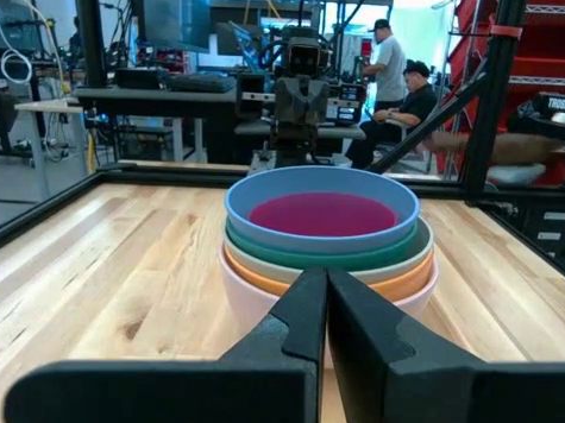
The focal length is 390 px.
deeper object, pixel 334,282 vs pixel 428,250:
Pixel 428,250.
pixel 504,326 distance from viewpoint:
382mm.
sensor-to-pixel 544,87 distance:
2072mm.
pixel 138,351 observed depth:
334mm.
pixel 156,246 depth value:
521mm.
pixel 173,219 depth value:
613mm.
